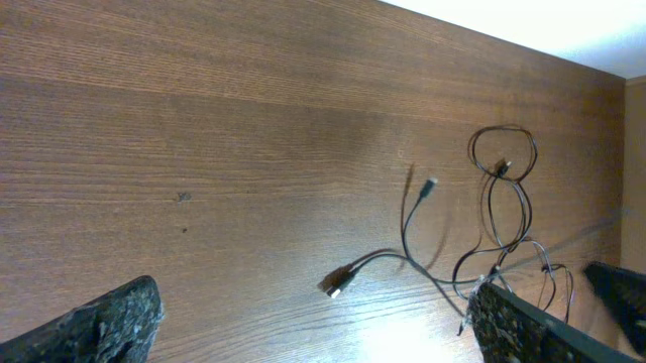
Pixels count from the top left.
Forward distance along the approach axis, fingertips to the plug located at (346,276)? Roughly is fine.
I'd say 248 mm.
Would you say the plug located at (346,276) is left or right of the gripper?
Right, as far as I can tell.
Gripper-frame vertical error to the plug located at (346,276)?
It's 217 mm down in the gripper's frame.
